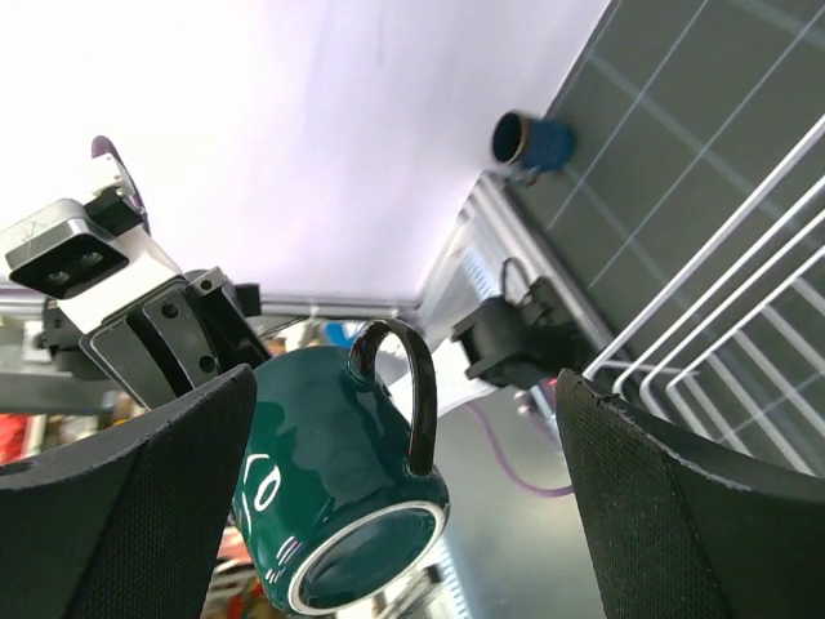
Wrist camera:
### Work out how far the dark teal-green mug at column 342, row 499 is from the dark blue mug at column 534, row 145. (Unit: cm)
About 49.8 cm

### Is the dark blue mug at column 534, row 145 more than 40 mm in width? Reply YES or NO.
YES

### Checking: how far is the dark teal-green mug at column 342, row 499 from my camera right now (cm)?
About 17.4 cm

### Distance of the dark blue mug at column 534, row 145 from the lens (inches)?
About 22.5 in

